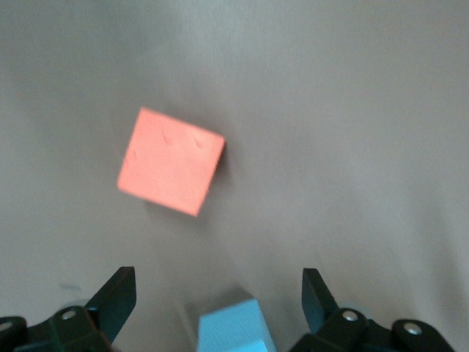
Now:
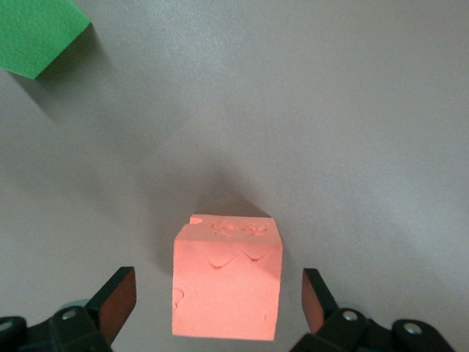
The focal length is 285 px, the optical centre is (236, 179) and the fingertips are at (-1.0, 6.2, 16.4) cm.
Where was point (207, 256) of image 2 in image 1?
[163, 127]
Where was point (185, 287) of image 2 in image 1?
[139, 149]
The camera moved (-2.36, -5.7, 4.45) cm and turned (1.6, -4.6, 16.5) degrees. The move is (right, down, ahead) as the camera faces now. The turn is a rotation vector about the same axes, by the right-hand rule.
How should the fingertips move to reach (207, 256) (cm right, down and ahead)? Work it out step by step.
Match in image 1: (163, 127)
Lens distortion: small
Corrected for the turn = (163, 127) rotated by (-1.6, 4.6, -16.5) degrees = (177, 155)
Disparity in y = 155 - 256 = -101 px
Pixels from centre = 155 - 179 = -24 px
Depth = (focal length * move down - pixels from centre * move ahead) / disparity = (285 * (-5.7) - (-24) * 4.45) / (-101) = (-1624.5 - (-106.8)) / (-101) = -1517.7 / (-101) = 15.0 cm
Right of the camera = (x - centre x) * depth / focal length = (207 - 236) * 15.0 / 285 = -1.5 cm
Down from the camera = (y - centre y) * depth / focal length = (256 - 179) * 15.0 / 285 = 4.1 cm
From the fingertips = (right, down, depth) - fingertips = (-1.5, 4.1, 15.0) - (-1.0, 6.2, 16.4) = (-0.5, -2.1, -1.4) cm
Is that point where the fingertips would close? no
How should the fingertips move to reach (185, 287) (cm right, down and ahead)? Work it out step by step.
Match in image 1: (139, 149)
Lens distortion: small
Corrected for the turn = (139, 149) rotated by (-1.6, 4.6, -16.5) degrees = (160, 182)
Disparity in y = 182 - 287 = -105 px
Pixels from centre = 182 - 179 = 3 px
Depth = (focal length * move down - pixels from centre * move ahead) / disparity = (285 * (-5.7) - 3 * 4.45) / (-105) = (-1624.5 - 13.35) / (-105) = -1637.85 / (-105) = 15.6 cm
Right of the camera = (x - centre x) * depth / focal length = (185 - 236) * 15.6 / 285 = -2.8 cm
Down from the camera = (y - centre y) * depth / focal length = (287 - 179) * 15.6 / 285 = 5.9 cm
From the fingertips = (right, down, depth) - fingertips = (-2.8, 5.9, 15.6) - (-1.0, 6.2, 16.4) = (-1.8, -0.3, -0.8) cm
Is that point where the fingertips would close? yes
